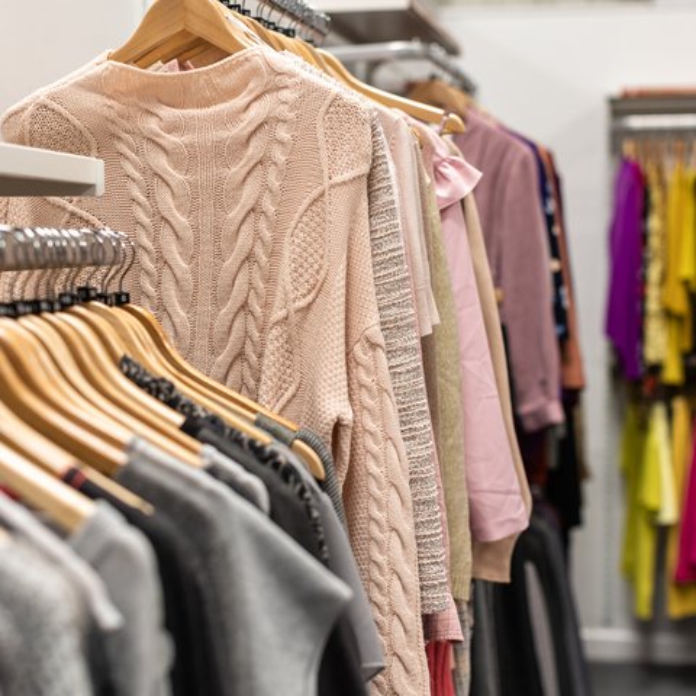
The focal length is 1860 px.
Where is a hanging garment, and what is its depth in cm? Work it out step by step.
Position in the image: (403, 337)
Endpoints: (369, 102), (438, 611)
Size in the image = √((438 - 369)² + (611 - 102)²) = 514 px
True size ≈ 50.8 cm
Distance from the camera = focal length × true size / size in the image = 1860 × 50.8 / 514 = 183.8 cm
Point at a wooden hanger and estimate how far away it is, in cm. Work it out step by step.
Position in the image: (218, 387)
Endpoints: (119, 308), (325, 471)
Size in the image = √((325 - 119)² + (471 - 308)²) = 263 px
True size ≈ 23.5 cm
Distance from the camera = focal length × true size / size in the image = 1860 × 23.5 / 263 = 166.2 cm
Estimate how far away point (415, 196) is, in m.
1.985
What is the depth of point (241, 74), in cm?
184.5
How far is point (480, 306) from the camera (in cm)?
221.6
